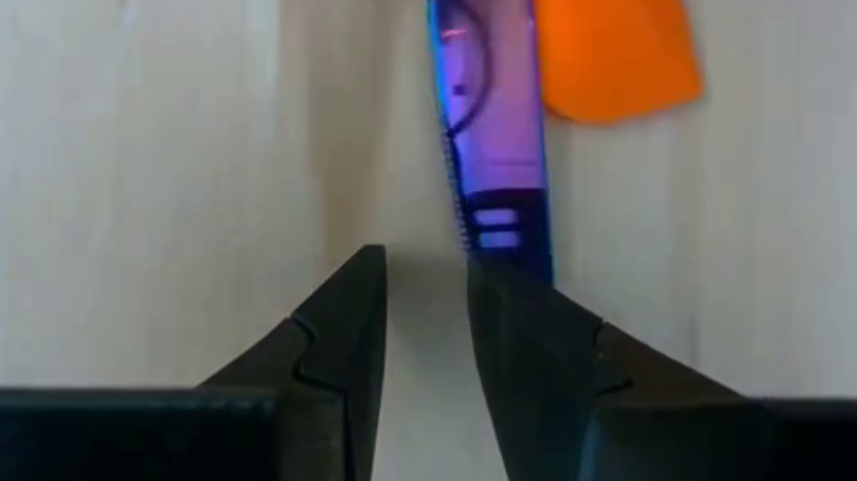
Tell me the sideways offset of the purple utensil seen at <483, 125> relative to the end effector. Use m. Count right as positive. +0.010
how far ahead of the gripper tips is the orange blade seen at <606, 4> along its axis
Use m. 0.017
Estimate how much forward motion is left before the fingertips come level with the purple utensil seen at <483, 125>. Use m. 0.005
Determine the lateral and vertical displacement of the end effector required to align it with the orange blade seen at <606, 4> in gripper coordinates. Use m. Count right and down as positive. (+0.035, -0.050)
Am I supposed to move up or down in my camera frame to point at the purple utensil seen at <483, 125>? up
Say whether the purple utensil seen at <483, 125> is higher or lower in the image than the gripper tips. higher
